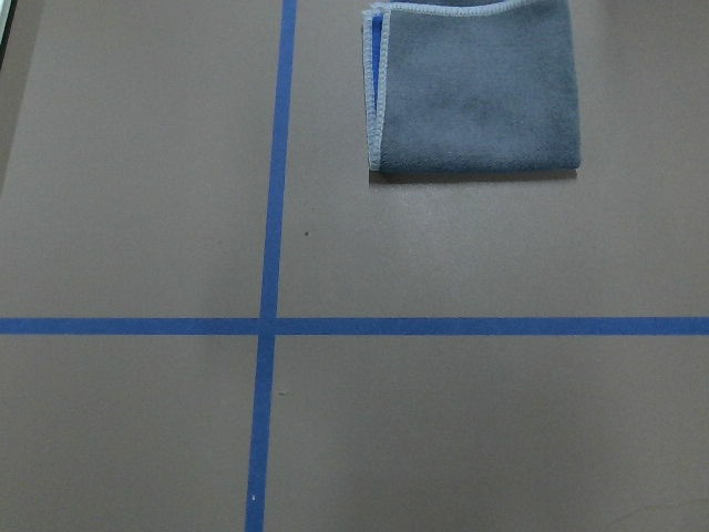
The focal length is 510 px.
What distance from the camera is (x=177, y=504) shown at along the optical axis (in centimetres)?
27.9

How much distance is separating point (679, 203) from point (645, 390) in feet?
0.367

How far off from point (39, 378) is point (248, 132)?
0.197 meters

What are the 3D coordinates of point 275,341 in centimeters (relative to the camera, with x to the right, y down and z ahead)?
(-4.7, 4.5, 29.8)

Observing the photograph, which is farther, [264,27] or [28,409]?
[264,27]

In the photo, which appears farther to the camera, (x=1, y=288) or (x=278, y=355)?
(x=1, y=288)

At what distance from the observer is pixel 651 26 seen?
330 millimetres

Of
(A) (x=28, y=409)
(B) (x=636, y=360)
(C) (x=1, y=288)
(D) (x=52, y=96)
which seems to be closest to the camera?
(B) (x=636, y=360)

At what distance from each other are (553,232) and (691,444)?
0.434 feet

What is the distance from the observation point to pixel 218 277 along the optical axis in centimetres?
31.1

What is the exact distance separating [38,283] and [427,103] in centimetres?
26.7

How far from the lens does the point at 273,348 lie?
297mm

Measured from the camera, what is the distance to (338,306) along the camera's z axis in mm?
300

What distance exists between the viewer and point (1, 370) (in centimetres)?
30.7

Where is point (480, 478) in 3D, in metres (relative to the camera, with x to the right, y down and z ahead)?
(0.066, 0.113, 0.270)

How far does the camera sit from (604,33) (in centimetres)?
33.2

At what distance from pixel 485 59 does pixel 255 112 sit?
151 millimetres

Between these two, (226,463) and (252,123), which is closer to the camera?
(226,463)

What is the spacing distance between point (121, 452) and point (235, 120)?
0.214 m

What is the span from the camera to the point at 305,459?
280mm

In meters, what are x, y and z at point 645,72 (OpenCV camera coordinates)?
(0.183, -0.121, 0.322)

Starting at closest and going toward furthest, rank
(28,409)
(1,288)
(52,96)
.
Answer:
(28,409)
(1,288)
(52,96)

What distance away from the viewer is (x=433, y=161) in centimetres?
30.5
